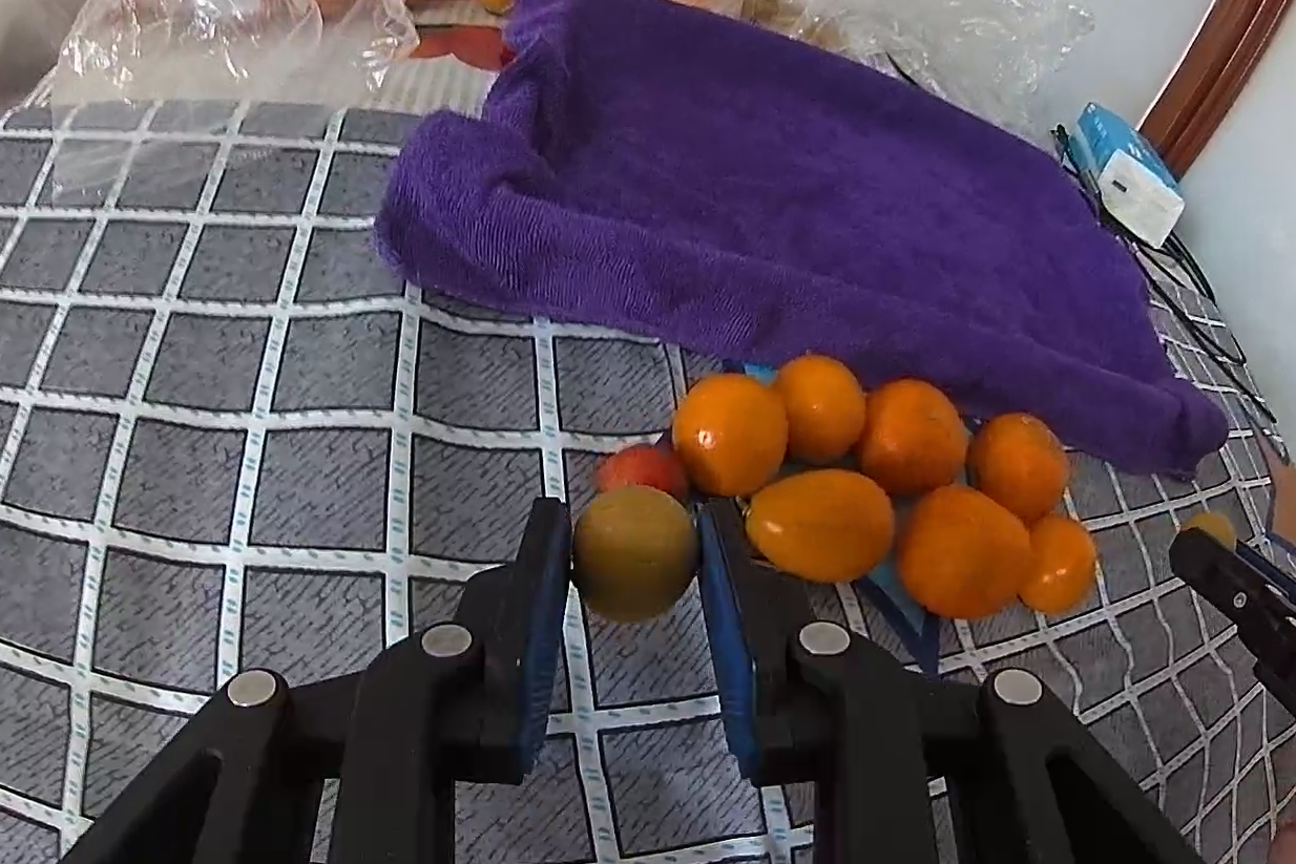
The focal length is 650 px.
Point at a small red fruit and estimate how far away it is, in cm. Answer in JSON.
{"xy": [642, 466], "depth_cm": 15.8}
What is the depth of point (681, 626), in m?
0.152
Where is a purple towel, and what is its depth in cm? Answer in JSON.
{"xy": [779, 191], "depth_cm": 27.5}
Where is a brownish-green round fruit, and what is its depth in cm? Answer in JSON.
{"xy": [636, 549], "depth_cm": 10.7}
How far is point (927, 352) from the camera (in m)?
0.205
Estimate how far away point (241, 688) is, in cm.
6.3
